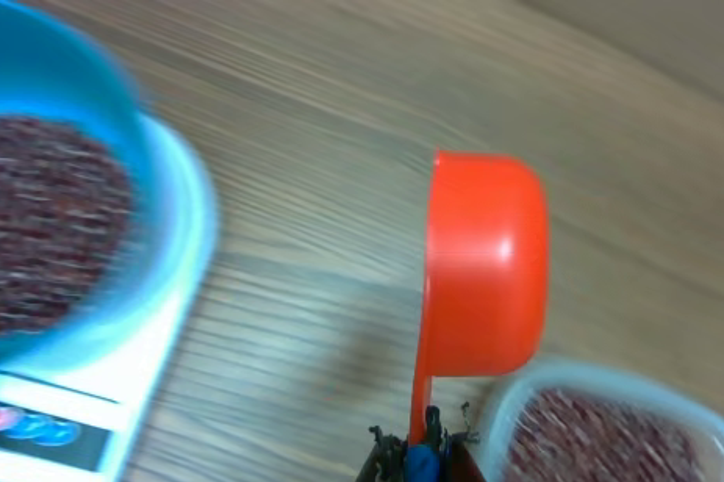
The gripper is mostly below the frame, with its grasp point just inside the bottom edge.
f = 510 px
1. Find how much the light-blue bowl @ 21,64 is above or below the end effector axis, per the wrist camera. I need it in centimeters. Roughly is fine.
You need 6cm up.
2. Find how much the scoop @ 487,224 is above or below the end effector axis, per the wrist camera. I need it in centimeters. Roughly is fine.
You need 3cm up.
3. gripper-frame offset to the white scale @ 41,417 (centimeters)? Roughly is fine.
The gripper should go 21cm to the left, 11cm down and 14cm forward.
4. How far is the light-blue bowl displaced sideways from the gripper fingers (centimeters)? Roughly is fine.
That's 21cm to the left.
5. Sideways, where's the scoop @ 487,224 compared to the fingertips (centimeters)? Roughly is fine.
1cm to the right.
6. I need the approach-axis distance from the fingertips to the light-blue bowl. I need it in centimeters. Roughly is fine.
Around 20cm to go.
